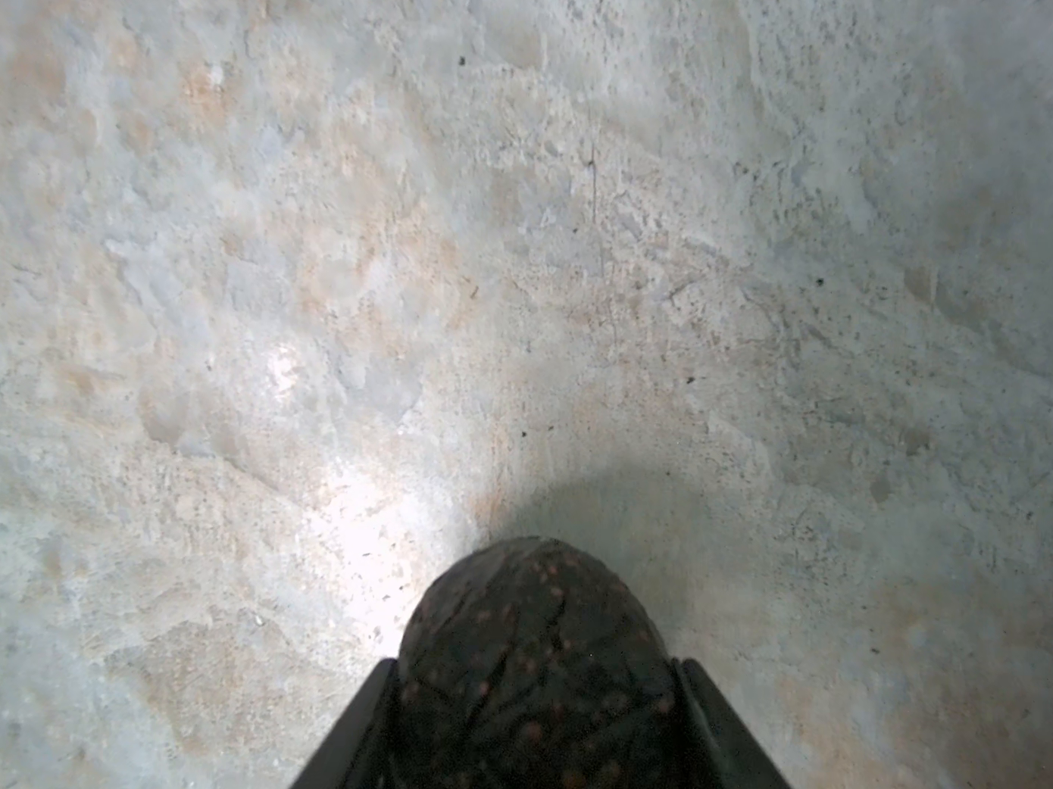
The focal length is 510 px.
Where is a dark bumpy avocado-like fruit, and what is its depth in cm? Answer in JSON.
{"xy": [538, 754], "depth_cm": 6.9}
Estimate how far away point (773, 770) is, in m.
0.06
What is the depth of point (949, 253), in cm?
11.9
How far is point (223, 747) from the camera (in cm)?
13.0
